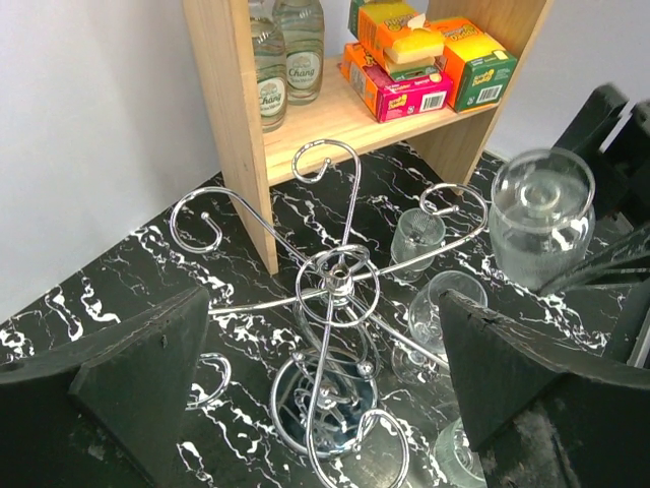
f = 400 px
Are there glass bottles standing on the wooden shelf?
Yes, there are
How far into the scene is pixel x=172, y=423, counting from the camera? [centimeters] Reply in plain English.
Maybe 11.5 centimeters.
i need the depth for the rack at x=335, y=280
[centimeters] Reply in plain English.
Approximately 25.4 centimeters.
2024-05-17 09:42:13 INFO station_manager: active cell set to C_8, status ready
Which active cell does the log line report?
The log line reports the active cell as C_8.
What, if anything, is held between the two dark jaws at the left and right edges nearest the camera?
Nothing that can be seen
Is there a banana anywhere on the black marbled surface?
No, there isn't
